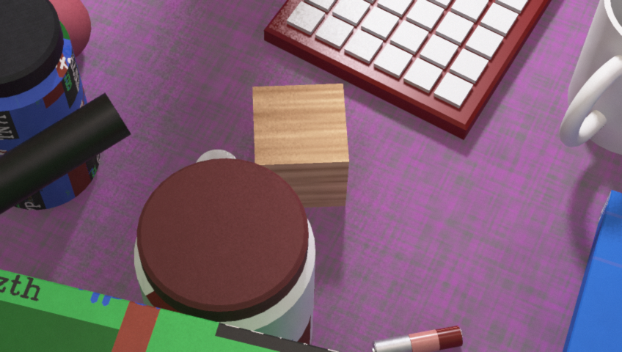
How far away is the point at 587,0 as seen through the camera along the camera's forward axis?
0.711 m

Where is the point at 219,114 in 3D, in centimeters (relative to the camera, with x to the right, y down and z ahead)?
(-5.1, -3.4, 66.8)

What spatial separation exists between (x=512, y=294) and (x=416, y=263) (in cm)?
5.1

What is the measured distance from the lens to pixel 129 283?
2.021 feet

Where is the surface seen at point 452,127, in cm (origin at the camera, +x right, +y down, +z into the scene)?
(7.8, -2.7, 65.5)

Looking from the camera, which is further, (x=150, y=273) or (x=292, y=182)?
(x=292, y=182)

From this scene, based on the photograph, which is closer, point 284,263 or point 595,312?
point 284,263

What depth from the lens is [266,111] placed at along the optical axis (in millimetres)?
613

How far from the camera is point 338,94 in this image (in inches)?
24.36

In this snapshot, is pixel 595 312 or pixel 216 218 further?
pixel 595 312

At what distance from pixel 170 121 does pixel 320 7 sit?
10.9cm

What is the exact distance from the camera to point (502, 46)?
0.676 metres

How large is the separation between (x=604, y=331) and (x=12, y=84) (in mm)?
304

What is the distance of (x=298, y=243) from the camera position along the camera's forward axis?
50.2cm

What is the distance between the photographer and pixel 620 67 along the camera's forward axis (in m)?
0.591

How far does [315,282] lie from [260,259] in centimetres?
12.4

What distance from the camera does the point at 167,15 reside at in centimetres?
70.1
